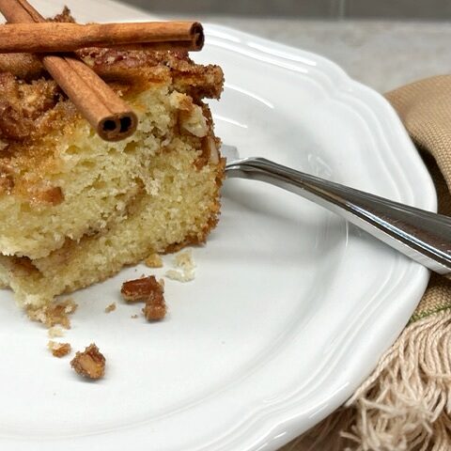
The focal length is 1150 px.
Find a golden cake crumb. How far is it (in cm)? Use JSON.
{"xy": [54, 313], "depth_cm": 35.0}
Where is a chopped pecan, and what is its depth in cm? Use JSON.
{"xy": [147, 296], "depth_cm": 35.1}
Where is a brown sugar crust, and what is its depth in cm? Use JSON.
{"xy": [89, 363], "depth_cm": 32.6}
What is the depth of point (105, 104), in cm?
31.8
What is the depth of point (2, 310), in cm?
35.2
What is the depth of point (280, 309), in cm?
34.6
